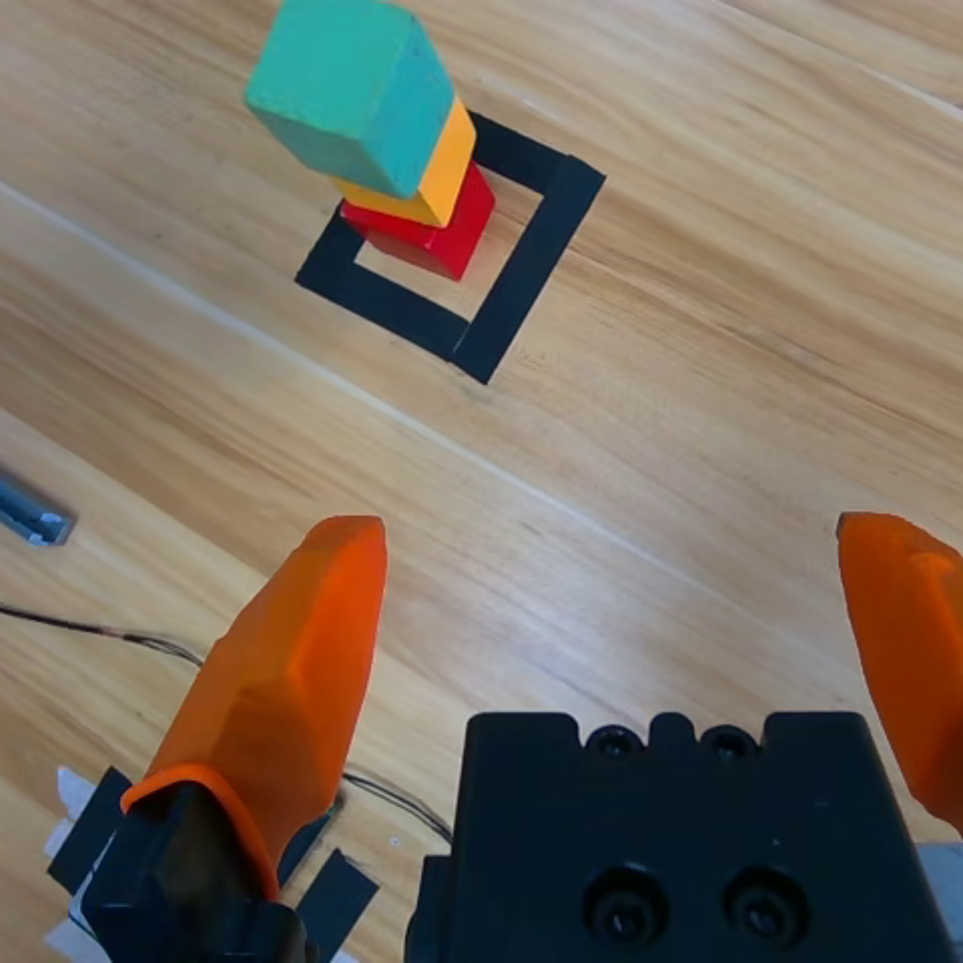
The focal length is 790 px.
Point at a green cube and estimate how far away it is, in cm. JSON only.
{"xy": [352, 89], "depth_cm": 22.0}
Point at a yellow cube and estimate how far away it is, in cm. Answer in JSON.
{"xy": [432, 205], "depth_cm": 27.5}
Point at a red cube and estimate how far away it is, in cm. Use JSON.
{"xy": [436, 249], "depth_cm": 30.4}
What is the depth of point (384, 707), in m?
0.33
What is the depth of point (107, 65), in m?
0.37
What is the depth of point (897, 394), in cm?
30.9
